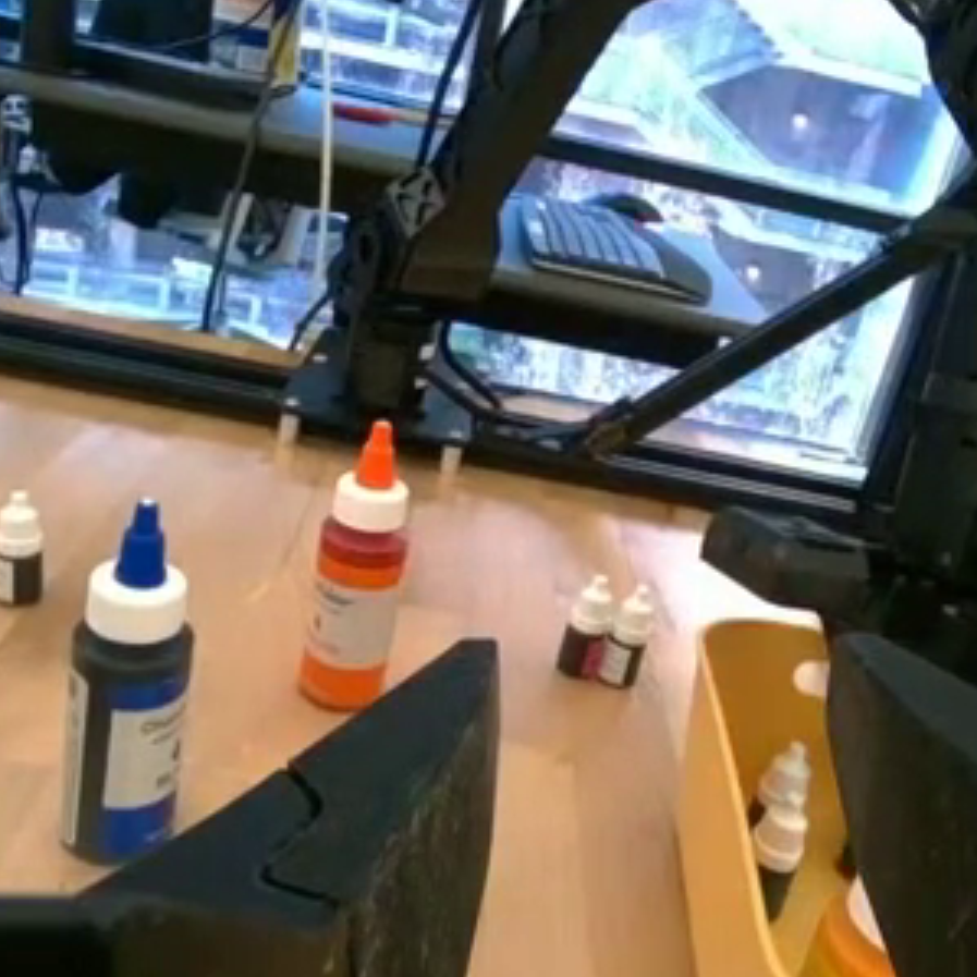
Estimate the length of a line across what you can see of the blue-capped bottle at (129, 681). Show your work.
Real size ~ 3.4 cm
Endpoints: (69, 676), (186, 687)
Apparent size = sqrt((186 - 69)**2 + (687 - 676)**2) = 118 px
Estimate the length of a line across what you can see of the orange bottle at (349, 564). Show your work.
Real size ~ 3.5 cm
Endpoints: (315, 560), (402, 572)
Apparent size = sqrt((402 - 315)**2 + (572 - 560)**2) = 88 px
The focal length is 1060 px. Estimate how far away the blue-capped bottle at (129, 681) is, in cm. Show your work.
Distance from the camera = focal length * real size / apparent size = 1060 * 3.4 / 118 = 30.5 cm
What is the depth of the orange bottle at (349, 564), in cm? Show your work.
Distance from the camera = focal length * real size / apparent size = 1060 * 3.5 / 88 = 42.2 cm
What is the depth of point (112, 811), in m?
0.327
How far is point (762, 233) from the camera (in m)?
3.438
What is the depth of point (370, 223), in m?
0.686
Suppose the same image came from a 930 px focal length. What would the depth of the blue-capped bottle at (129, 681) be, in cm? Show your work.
Distance from the camera = focal length * real size / apparent size = 930 * 3.4 / 118 = 26.8 cm
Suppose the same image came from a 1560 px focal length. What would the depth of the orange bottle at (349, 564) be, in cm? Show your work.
Distance from the camera = focal length * real size / apparent size = 1560 * 3.5 / 88 = 62.0 cm
